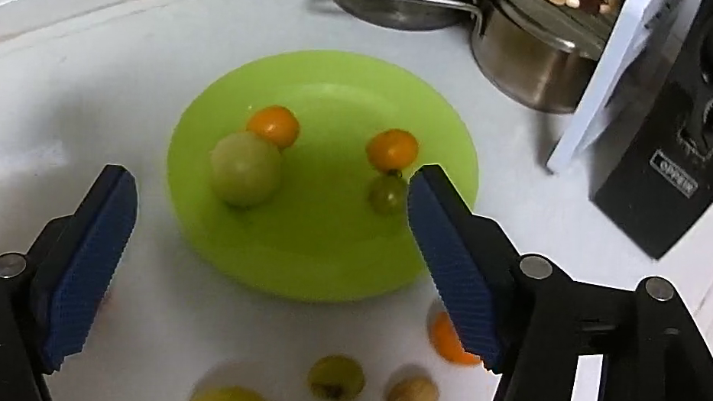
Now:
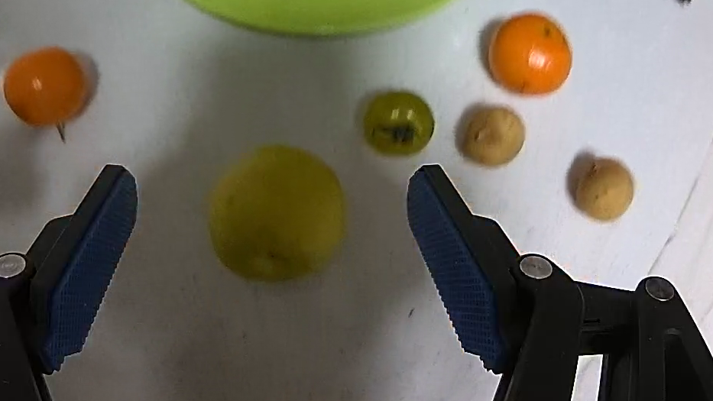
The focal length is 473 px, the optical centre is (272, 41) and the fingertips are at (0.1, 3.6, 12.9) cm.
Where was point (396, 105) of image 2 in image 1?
[336, 367]
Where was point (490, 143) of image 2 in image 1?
out of view
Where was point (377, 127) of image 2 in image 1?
[317, 383]
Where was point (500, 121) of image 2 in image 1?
[416, 392]
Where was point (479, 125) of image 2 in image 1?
[399, 393]
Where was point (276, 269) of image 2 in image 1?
out of view
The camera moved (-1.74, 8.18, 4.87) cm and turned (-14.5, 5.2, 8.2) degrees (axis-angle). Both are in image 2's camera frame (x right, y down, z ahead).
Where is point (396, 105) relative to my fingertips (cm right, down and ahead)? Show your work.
In image 1: (336, 367)
Lens distortion: too large to triangulate
Estimated depth ≈ 18.3 cm
Right of the camera ≈ 5.0 cm
Down from the camera ≈ 2.6 cm
Offset = (right, down, depth) - fingertips = (5.0, 2.6, 18.3) - (0.1, 3.6, 12.9) = (4.9, -1.0, 5.4) cm
If I closed now, would that point be between the fingertips? no
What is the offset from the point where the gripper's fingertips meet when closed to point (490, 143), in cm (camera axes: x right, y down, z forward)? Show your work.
In image 1: out of view, so can't triangulate
Estimated depth ≈ 17.5 cm
Right of the camera ≈ 8.9 cm
Down from the camera ≈ 4.2 cm
Offset = (right, down, depth) - fingertips = (8.9, 4.2, 17.5) - (0.1, 3.6, 12.9) = (8.8, 0.6, 4.6) cm
If I closed now, would that point be between the fingertips? no
